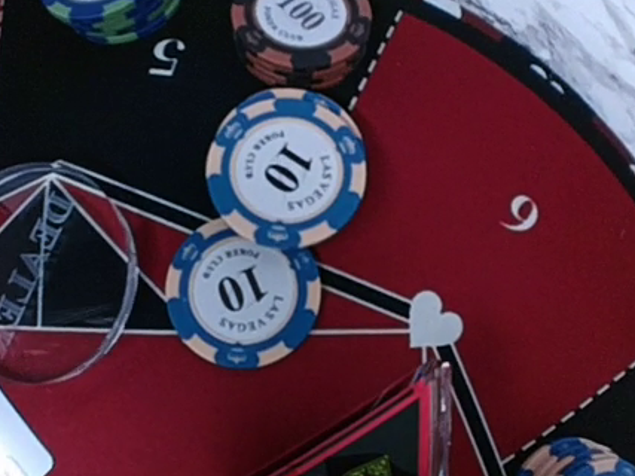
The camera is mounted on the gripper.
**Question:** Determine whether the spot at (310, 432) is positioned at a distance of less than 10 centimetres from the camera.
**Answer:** No.

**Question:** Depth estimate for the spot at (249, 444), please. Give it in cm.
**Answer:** Around 12.3 centimetres.

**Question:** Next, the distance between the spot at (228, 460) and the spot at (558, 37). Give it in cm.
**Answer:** Around 17.8 centimetres.

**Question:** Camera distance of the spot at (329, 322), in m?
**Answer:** Around 0.133 metres.

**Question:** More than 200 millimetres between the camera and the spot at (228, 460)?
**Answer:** No.

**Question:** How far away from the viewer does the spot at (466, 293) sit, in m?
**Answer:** Around 0.138 metres.

